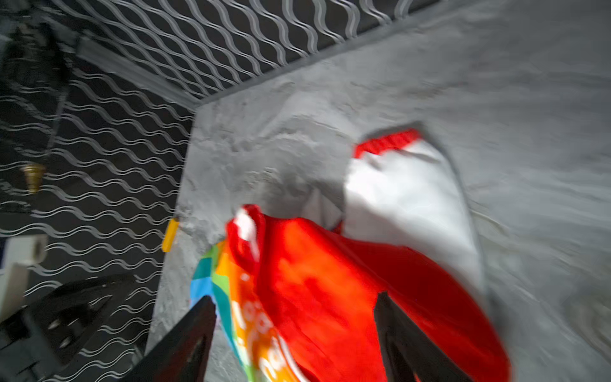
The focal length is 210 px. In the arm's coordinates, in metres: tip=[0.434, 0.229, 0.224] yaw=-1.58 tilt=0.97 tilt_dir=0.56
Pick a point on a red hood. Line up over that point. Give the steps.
Red hood: at (314, 280)
Where the gripper would land: (384, 279)
Offset right in the picture ≈ -0.073 m
Offset up in the picture ≈ -0.004 m
Picture right, in the arm's axes = (cos(yaw), sin(yaw)) = (cos(-1.58), sin(-1.58)) = (-0.009, -1.000)
Picture up, in the arm's axes = (-sin(yaw), cos(yaw)) = (1.000, -0.009)
Move = offset right * picture right + offset up * picture up = -0.073 * (-0.009, -1.000) + (-0.004) * (1.000, -0.009) = (-0.003, 0.073) m
Target = tip + move = (0.434, 0.229) + (-0.003, 0.073) = (0.431, 0.302) m
Length of the move = sqrt((-0.003)^2 + 0.073^2) = 0.073 m
Lined up before moving (within 0.02 m)? 0.073 >= 0.02, so no
